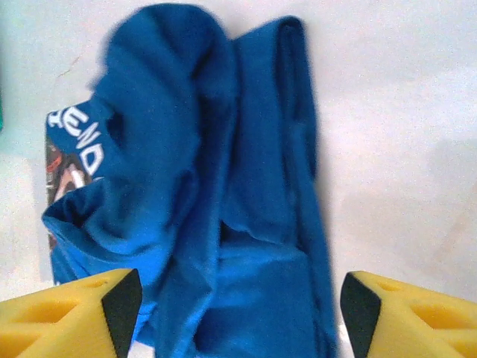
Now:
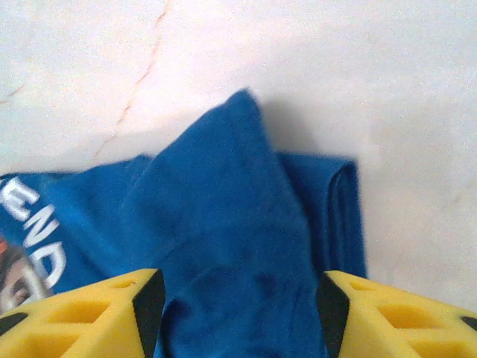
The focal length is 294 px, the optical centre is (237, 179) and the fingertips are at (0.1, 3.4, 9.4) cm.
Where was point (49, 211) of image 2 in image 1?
[94, 126]
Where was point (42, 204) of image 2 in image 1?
[90, 122]
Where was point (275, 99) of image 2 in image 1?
out of view
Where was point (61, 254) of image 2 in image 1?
[100, 151]
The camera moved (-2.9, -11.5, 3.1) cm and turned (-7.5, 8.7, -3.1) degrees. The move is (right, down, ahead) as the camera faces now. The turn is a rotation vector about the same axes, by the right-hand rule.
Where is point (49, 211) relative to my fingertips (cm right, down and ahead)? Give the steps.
Same point in image 1: (94, 126)
Lens distortion: small
With the camera's turn undone = (94, 126) rotated by (7.5, -8.7, 3.1) degrees = (32, 68)
Parallax in y = 68 - 211 = -143 px
Pixels from centre = 68 - 179 = -111 px
Depth = (focal length × move down - pixels from centre × move ahead) / parallax = (294 × (-11.5) - (-111) × 3.1) / (-143) = (-3381 - (-344.1)) / (-143) = -3036.9 / (-143) = 21.2 cm
Right of the camera ≈ -13.7 cm
Down from the camera ≈ 2.4 cm
Offset = (right, down, depth) - fingertips = (-13.7, 2.4, 21.2) - (0.1, 3.4, 9.4) = (-13.8, -1.0, 11.8) cm
Is that point where the fingertips would close? no
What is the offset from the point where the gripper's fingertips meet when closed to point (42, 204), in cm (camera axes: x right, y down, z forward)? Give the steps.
Same point in image 1: (90, 122)
Lens distortion: small
With the camera's turn undone = (90, 122) rotated by (7.5, -8.7, 3.1) degrees = (27, 63)
Parallax in y = 63 - 204 = -141 px
Pixels from centre = 63 - 179 = -116 px
Depth = (focal length × move down - pixels from centre × move ahead) / parallax = (294 × (-11.5) - (-116) × 3.1) / (-141) = (-3381 - (-359.6)) / (-141) = -3021.4 / (-141) = 21.4 cm
Right of the camera = (x - centre x) × depth / focal length = (42 - 237) × 21.4 / 294 = -14.2 cm
Down from the camera = (y - centre y) × depth / focal length = (204 - 179) × 21.4 / 294 = 1.8 cm
Offset = (right, down, depth) - fingertips = (-14.2, 1.8, 21.4) - (0.1, 3.4, 9.4) = (-14.3, -1.6, 12.0) cm
Is that point where the fingertips would close? no
